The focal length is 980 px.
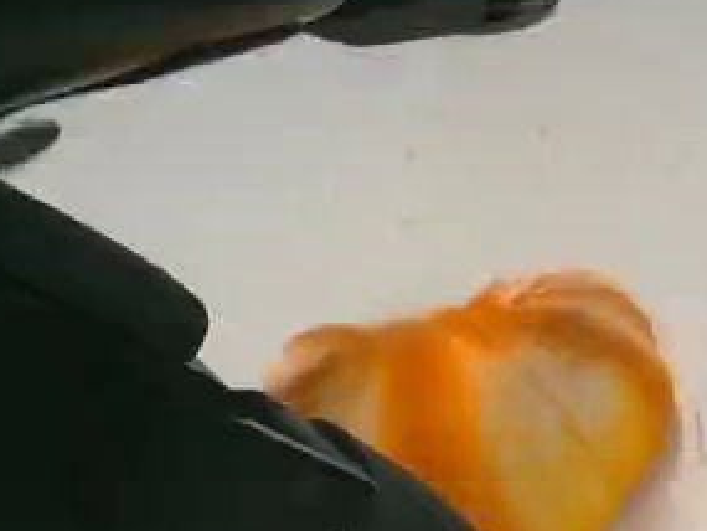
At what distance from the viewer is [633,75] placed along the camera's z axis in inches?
17.12

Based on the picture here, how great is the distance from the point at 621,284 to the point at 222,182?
8.53 inches

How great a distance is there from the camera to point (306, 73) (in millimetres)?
552

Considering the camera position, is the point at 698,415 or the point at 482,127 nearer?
the point at 698,415

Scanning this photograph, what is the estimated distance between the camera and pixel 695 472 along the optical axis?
9.67 inches

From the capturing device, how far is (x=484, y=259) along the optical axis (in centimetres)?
34.8

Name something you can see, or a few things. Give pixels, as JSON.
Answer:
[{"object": "bread", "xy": [499, 405]}]

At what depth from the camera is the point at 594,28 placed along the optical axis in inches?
19.28

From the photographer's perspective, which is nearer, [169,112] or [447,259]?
[447,259]

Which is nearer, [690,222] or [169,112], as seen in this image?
[690,222]

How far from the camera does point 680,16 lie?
470 mm

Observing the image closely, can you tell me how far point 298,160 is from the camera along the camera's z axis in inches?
18.15

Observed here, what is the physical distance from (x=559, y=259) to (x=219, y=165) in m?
0.207

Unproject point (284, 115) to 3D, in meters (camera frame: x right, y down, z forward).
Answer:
(-0.036, -0.079, 0.513)

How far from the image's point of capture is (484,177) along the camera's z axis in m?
0.397

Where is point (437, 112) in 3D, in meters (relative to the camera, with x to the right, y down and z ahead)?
(0.040, -0.073, 0.462)

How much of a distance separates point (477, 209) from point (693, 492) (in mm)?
162

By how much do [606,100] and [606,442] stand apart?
238 mm
